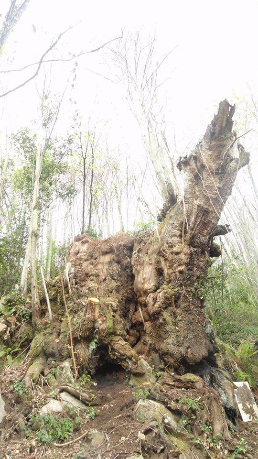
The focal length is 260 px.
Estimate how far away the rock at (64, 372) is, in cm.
377.5
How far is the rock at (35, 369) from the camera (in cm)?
389.5
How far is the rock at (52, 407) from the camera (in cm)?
323.0
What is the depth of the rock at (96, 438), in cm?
285.2
